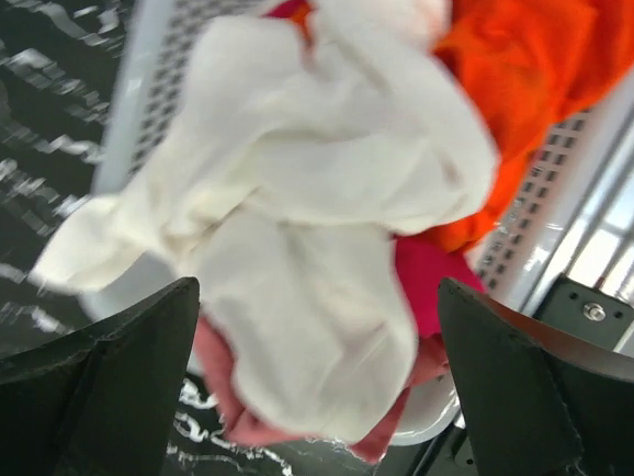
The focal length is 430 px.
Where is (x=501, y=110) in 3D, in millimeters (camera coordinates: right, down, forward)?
(87, -60, 198)

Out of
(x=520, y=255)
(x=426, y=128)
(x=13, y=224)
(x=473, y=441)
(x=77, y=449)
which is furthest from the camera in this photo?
(x=13, y=224)

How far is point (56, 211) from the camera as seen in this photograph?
38.9 centimetres

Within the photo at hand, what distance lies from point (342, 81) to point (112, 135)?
0.146 m

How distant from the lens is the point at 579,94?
22.3cm

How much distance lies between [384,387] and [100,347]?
13.8 centimetres

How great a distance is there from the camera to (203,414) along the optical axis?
1.400 ft

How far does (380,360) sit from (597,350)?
11.6cm

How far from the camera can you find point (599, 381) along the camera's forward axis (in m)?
0.063

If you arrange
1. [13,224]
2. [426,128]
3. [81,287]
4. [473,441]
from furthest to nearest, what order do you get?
[13,224], [81,287], [426,128], [473,441]

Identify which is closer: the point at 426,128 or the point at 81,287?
the point at 426,128

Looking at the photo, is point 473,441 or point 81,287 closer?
point 473,441

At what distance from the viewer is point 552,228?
239 millimetres

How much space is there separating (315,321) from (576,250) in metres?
0.259

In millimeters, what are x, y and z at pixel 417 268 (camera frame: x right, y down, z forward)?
(49, 15, 209)

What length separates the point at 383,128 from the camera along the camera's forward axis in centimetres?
18.1

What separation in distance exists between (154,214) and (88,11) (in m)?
0.209

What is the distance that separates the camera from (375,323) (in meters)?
0.194

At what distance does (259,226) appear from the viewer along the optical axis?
209mm

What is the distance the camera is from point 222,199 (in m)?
0.214

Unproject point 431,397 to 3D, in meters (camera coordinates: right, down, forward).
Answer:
(0.075, 0.104, 0.279)

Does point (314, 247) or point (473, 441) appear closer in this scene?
point (473, 441)

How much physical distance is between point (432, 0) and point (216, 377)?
24.3 cm
